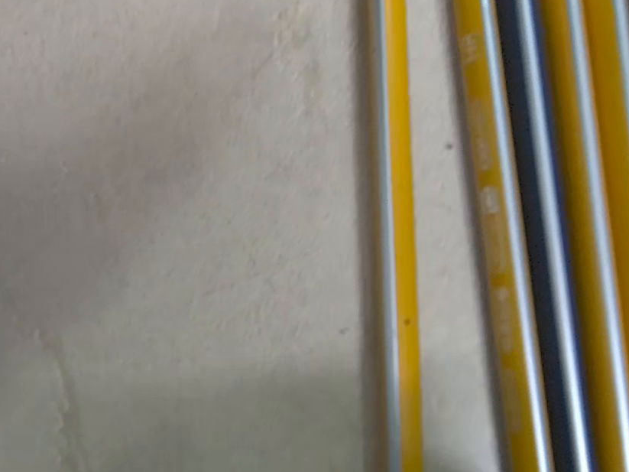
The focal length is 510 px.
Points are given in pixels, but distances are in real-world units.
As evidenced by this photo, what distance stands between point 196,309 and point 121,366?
1.7 cm

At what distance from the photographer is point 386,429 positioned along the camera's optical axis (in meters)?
0.091

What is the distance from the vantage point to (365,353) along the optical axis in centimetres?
9.3

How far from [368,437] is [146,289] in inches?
1.88

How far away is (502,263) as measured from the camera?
9.4 cm

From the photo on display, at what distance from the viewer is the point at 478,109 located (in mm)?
97

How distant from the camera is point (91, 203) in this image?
96 mm

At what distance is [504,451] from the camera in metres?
0.092

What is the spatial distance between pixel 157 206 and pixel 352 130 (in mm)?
39

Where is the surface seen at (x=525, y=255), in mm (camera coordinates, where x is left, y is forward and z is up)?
(-37, 94, -3)

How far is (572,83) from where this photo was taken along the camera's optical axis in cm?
9.7

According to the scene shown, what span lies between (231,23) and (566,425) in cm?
9.2

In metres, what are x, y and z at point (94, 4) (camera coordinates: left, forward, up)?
(0.044, 0.101, 0.042)

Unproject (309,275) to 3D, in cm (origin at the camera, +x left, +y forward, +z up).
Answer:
(0.1, 9.4, -0.7)

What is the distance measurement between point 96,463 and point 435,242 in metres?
0.073

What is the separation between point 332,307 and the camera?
9.3 centimetres

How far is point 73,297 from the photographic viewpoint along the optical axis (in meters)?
0.094

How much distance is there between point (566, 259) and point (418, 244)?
2.6 centimetres
